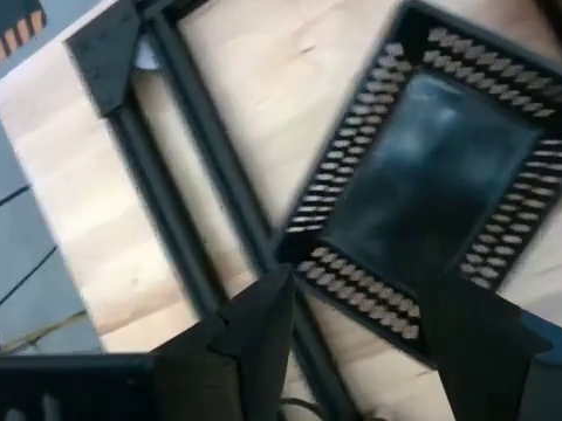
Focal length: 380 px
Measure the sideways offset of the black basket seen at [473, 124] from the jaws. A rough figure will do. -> right: 8 cm
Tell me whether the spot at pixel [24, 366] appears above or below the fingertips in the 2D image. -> below
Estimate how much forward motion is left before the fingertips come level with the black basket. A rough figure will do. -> 13 cm
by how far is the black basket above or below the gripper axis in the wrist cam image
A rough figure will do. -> up: 3 cm
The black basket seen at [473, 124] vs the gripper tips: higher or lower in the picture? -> higher
